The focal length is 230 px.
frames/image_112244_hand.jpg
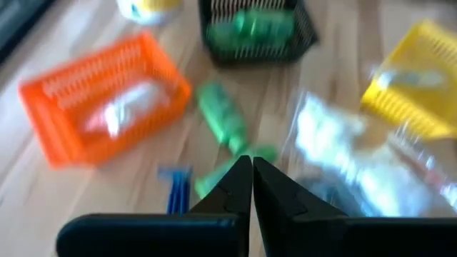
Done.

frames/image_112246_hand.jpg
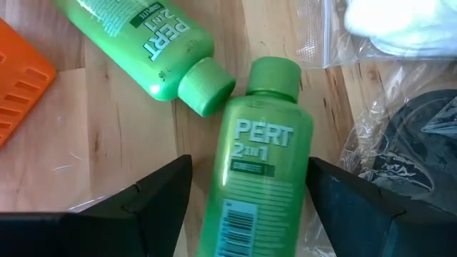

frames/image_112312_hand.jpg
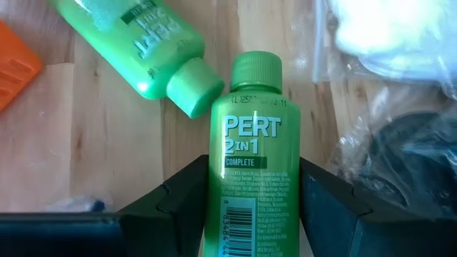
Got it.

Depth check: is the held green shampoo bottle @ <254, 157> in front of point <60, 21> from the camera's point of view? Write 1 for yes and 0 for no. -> 1
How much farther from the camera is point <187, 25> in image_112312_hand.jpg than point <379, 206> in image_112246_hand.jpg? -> 35 mm
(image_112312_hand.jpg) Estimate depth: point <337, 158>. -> 106 mm
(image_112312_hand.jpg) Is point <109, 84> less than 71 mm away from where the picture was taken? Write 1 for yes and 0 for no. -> 0
